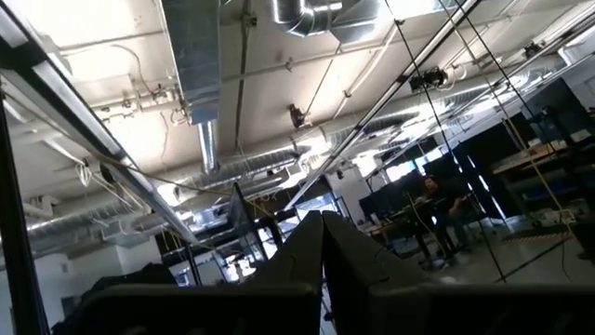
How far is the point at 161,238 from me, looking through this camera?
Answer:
About 510.2 cm.
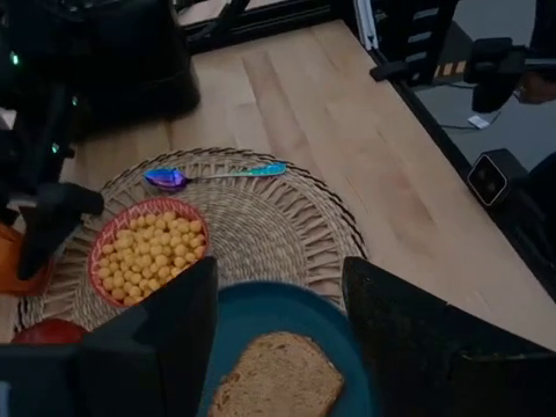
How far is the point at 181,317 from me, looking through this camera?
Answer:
About 6.8 cm.
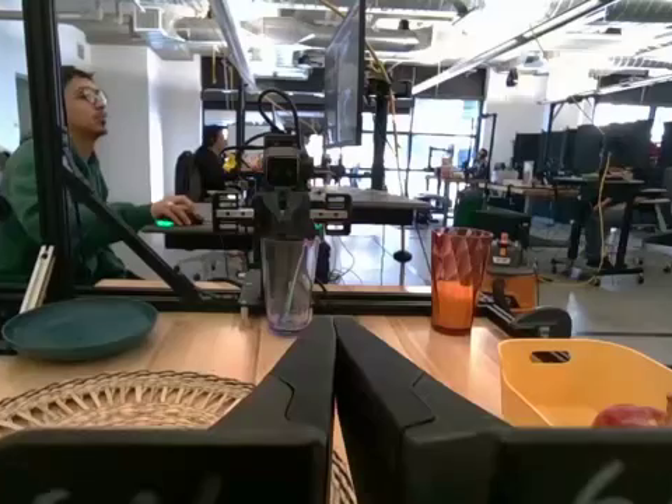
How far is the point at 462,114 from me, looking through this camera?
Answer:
About 536.8 cm.
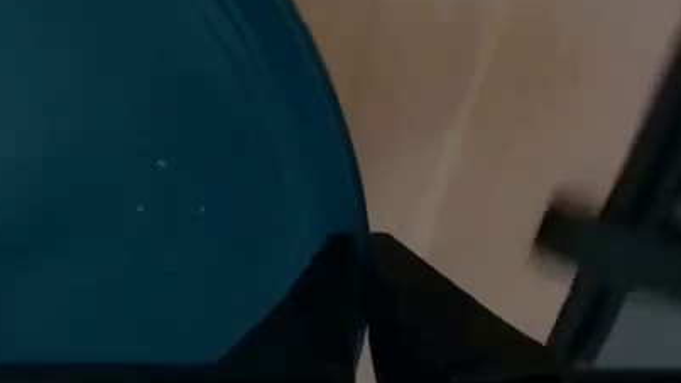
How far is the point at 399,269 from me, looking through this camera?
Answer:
About 8.8 cm.
